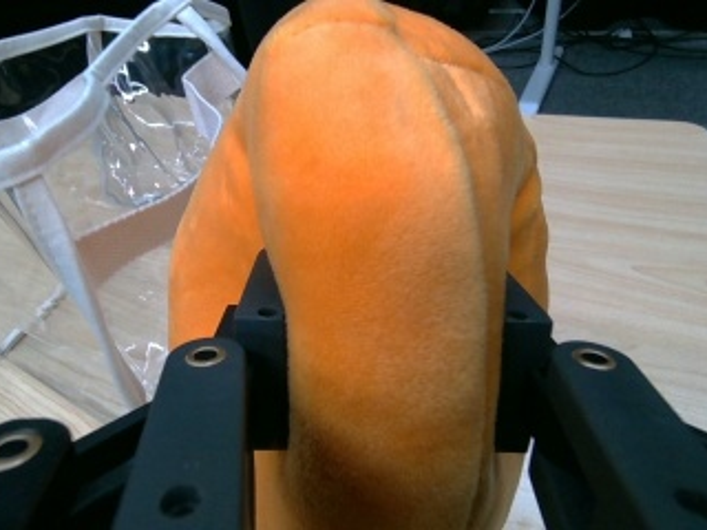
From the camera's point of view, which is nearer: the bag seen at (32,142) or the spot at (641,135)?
The bag seen at (32,142).
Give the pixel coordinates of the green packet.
I'd need a view that shows the green packet, and this one doesn't.
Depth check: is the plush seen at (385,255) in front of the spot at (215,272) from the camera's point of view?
Yes.
